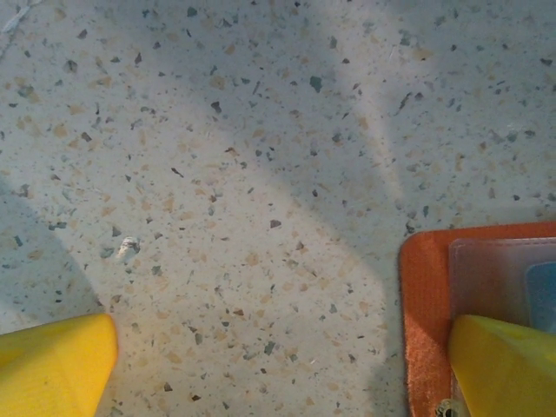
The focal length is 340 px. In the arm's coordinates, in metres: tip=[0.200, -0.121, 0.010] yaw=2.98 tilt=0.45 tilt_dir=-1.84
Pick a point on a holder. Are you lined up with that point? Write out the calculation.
Holder: pixel (426, 295)
Where the gripper would land: (282, 330)
Offset right in the image ~ 0.040 m
Offset up in the image ~ 0.011 m
Image right, in the arm's axes = (cos(yaw), sin(yaw)) = (cos(2.98), sin(2.98)) = (-0.987, 0.161)
Image up, in the arm's axes = (-sin(yaw), cos(yaw)) = (-0.161, -0.987)
Move = offset right * image right + offset up * image up = 0.040 * (-0.987, 0.161) + 0.011 * (-0.161, -0.987) = (-0.041, -0.004) m
New position = tip + move = (0.200, -0.121) + (-0.041, -0.004) = (0.159, -0.125) m
Distance to move = sqrt((-0.041)**2 + (-0.004)**2) = 0.041 m
Lined up (within 0.02 m)? 0.041 >= 0.02, so no
